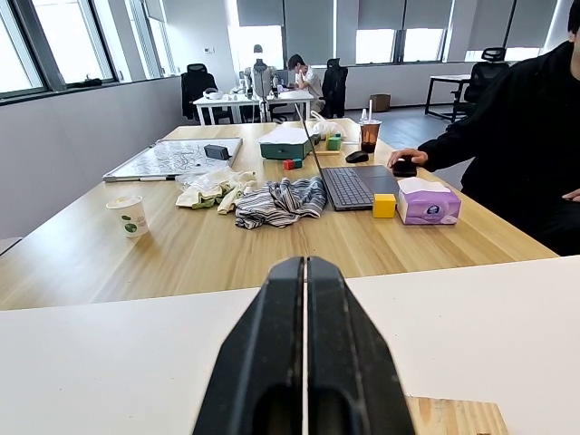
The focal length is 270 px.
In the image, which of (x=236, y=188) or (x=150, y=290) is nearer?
(x=150, y=290)

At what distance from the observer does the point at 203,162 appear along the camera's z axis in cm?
82.6

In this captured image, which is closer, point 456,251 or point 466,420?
point 466,420

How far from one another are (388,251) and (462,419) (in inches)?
10.55

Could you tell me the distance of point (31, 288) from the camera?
0.42 m

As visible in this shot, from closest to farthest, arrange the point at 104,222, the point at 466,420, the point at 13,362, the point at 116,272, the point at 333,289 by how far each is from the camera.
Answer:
the point at 333,289
the point at 466,420
the point at 13,362
the point at 116,272
the point at 104,222

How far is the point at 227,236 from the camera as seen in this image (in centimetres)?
52.6

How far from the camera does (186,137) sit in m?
1.10

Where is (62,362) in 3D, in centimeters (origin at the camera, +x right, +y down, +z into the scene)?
(-27.4, 14.4, 31.7)

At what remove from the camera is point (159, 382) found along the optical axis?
299 millimetres

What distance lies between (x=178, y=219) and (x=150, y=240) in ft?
0.25

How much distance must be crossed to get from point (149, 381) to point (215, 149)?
27.33 inches

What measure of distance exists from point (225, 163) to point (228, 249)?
0.41m

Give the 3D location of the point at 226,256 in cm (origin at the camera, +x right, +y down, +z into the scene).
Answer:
(-12.6, 3.0, 47.7)

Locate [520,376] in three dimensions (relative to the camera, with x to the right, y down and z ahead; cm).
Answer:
(23.4, 14.5, 28.8)

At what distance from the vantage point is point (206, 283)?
1.384 ft

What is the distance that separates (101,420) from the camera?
0.885ft

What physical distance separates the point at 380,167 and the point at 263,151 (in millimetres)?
353

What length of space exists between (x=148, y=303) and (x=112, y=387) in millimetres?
115

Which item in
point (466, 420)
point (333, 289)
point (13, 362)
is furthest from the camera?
point (13, 362)

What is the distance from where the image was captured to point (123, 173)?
781mm

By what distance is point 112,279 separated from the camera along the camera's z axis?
0.43 m

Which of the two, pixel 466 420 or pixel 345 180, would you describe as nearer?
pixel 466 420
